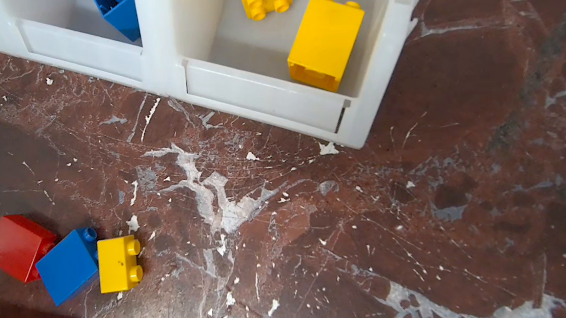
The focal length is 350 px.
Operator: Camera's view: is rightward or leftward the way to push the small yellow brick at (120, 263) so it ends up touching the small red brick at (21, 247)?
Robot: Leftward.
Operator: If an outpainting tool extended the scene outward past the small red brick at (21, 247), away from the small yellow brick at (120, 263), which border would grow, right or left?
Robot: Left.
